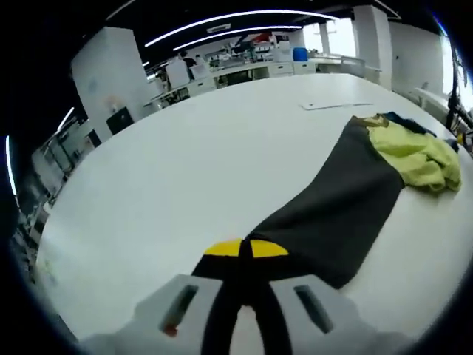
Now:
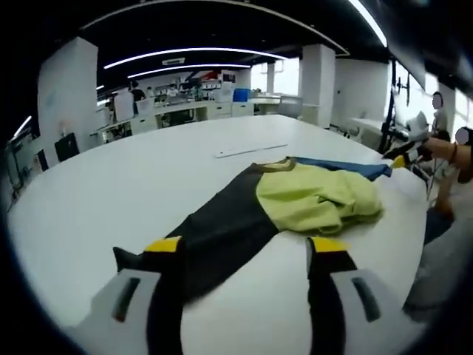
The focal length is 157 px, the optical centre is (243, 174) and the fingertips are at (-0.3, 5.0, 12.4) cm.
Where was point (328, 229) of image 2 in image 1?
[436, 187]
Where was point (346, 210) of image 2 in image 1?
[446, 171]
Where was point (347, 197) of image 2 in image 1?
[444, 158]
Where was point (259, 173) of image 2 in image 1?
[363, 127]
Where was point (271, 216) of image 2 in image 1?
[397, 168]
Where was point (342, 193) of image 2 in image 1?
[439, 154]
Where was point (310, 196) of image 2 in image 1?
[418, 153]
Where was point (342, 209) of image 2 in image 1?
[443, 170]
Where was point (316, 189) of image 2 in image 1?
[421, 147]
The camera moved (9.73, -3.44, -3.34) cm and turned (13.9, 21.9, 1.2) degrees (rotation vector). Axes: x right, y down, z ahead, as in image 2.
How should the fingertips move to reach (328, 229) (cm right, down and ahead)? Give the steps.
In image 1: (436, 187)
Lens distortion: too large to triangulate
Estimated depth ≈ 21.1 cm
Right of the camera ≈ 13.6 cm
Down from the camera ≈ 8.8 cm
Offset = (right, down, depth) - fingertips = (13.6, 8.8, 21.1) - (-0.3, 5.0, 12.4) = (13.9, 3.8, 8.7) cm
Between the fingers? no
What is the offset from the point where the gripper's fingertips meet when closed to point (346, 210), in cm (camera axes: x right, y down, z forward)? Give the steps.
In image 1: (446, 171)
Lens distortion: too large to triangulate
Estimated depth ≈ 21.3 cm
Right of the camera ≈ 17.1 cm
Down from the camera ≈ 5.9 cm
Offset = (right, down, depth) - fingertips = (17.1, 5.9, 21.3) - (-0.3, 5.0, 12.4) = (17.4, 0.9, 8.9) cm
Between the fingers? no
